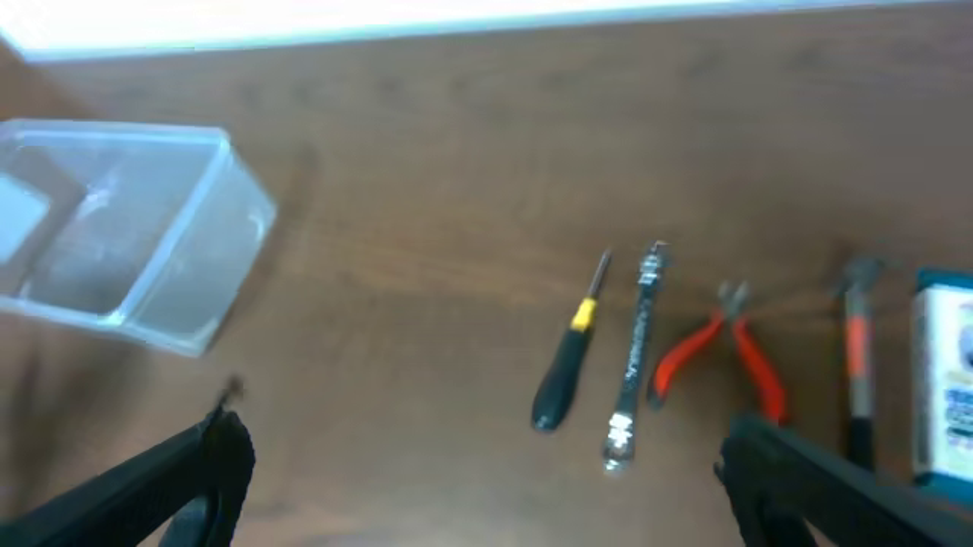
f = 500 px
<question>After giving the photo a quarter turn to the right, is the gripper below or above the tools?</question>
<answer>above</answer>
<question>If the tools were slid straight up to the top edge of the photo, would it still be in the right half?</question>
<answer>yes</answer>
